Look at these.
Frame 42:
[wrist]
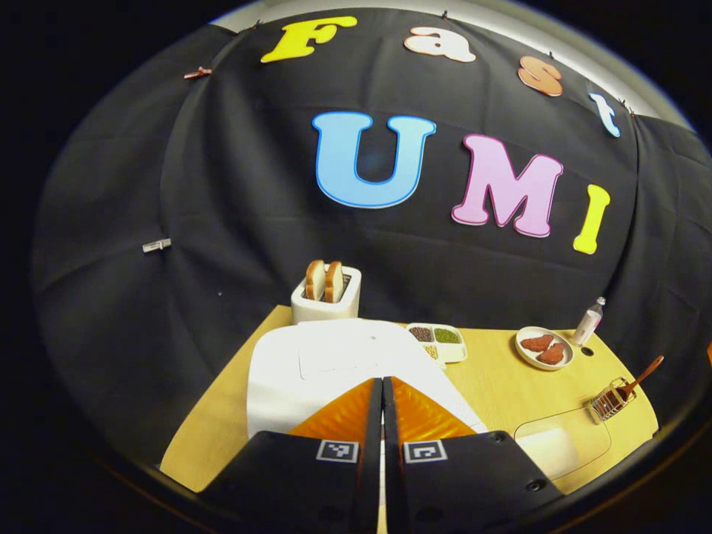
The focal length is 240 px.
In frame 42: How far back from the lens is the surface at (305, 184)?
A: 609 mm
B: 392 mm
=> A
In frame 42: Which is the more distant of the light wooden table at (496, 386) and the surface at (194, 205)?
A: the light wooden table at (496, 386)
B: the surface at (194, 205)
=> B
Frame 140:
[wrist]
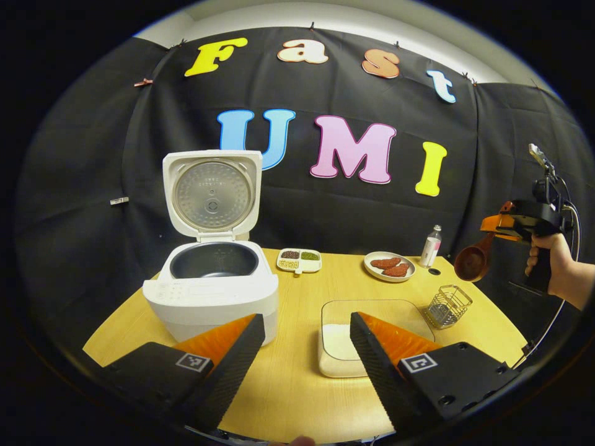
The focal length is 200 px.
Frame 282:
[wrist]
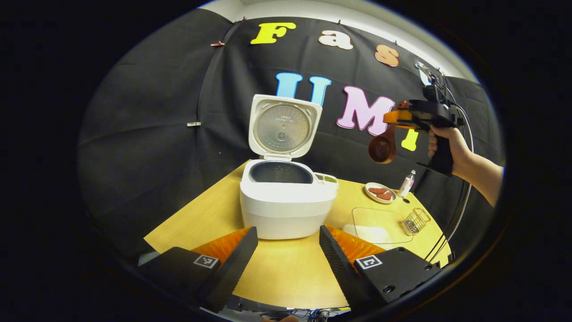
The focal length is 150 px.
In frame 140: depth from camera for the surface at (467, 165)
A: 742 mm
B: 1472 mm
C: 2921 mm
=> A
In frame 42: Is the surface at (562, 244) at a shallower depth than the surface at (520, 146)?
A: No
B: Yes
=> A
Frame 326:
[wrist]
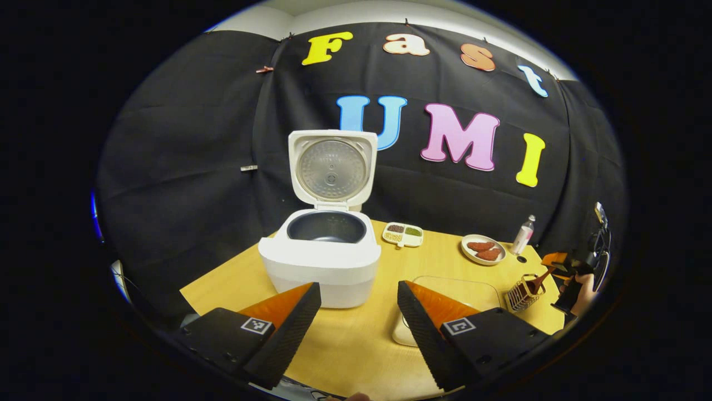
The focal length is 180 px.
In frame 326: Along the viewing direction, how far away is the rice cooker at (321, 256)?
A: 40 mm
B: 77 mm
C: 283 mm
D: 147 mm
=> C
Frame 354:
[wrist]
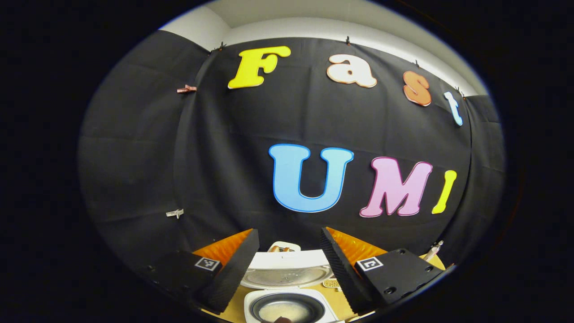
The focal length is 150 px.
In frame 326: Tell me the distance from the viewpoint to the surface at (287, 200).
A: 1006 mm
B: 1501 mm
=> A
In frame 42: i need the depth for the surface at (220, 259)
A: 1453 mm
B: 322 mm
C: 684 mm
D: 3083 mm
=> C
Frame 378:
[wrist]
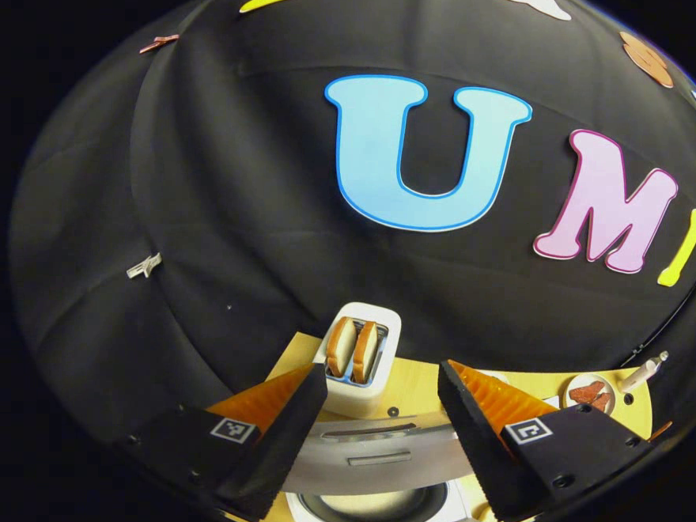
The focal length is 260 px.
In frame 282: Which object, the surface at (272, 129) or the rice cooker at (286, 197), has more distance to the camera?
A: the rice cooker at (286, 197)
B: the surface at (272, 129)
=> B
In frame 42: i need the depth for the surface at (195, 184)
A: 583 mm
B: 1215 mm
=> A
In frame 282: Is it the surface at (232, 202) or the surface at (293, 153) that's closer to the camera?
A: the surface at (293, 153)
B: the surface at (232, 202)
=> B
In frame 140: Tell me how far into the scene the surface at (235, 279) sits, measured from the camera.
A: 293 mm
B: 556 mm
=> A
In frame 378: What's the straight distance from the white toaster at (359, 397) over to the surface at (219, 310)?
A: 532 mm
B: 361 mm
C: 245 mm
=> A
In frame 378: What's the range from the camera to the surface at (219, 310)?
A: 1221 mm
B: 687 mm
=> B
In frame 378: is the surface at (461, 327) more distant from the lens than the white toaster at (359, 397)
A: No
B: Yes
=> B
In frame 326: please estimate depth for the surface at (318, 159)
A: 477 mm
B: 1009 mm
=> A
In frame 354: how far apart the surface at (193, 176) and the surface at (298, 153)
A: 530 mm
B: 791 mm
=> A
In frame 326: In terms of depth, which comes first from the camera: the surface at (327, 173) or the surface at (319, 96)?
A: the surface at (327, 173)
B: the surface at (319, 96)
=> A
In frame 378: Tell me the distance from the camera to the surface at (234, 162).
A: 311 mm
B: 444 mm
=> B
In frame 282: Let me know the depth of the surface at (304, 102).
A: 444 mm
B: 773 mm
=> A
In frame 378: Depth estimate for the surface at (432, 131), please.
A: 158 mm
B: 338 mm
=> B
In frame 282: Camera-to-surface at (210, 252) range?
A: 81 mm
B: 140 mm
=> A
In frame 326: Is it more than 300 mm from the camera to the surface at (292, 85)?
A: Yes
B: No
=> A
